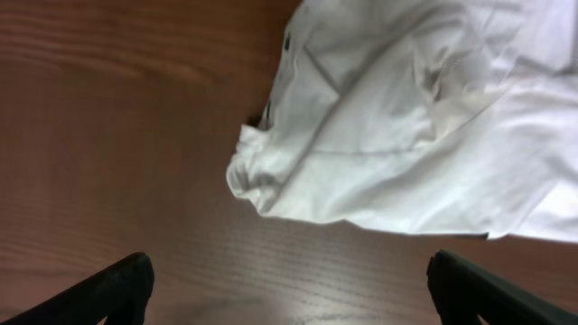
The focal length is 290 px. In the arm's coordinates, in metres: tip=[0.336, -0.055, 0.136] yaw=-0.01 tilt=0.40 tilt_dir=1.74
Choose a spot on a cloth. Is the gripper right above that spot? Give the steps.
Cloth: at (412, 141)
Where the gripper would land: (302, 193)
Offset right in the image ≈ 0.088 m
Offset up in the image ≈ 0.044 m
Image right, in the arm's axes = (cos(yaw), sin(yaw)) = (cos(-0.01), sin(-0.01)) = (1.000, -0.010)
Image up, in the arm's axes = (-sin(yaw), cos(yaw)) = (0.010, 1.000)
Move = offset right × image right + offset up × image up = 0.088 × (1.000, -0.010) + 0.044 × (0.010, 1.000) = (0.088, 0.043) m
New position = tip + move = (0.336, -0.055) + (0.088, 0.043) = (0.424, -0.012) m
Length of the move = √(0.088² + 0.043²) = 0.098 m
Lined up (within 0.02 m)? 0.098 ≥ 0.02, so no
